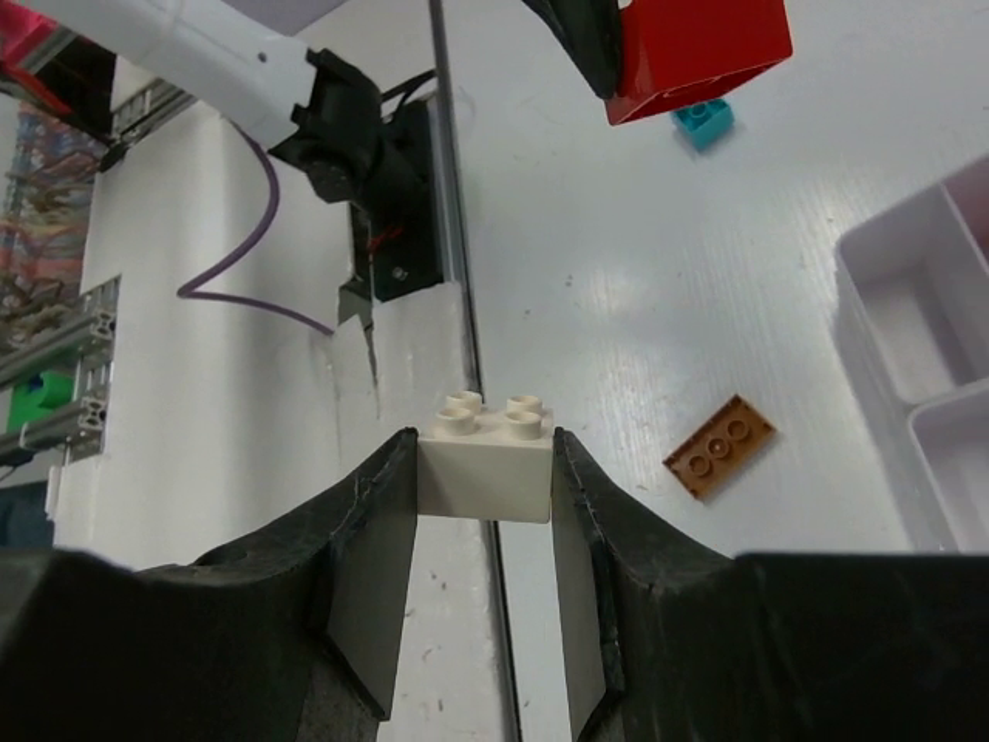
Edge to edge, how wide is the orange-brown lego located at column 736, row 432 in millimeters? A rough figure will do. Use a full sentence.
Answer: Side to side, the width of the orange-brown lego located at column 736, row 432 is about 32 millimetres.
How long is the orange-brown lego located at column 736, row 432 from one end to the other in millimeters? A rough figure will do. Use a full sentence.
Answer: The maximum extent of the orange-brown lego located at column 736, row 432 is roughly 63 millimetres.
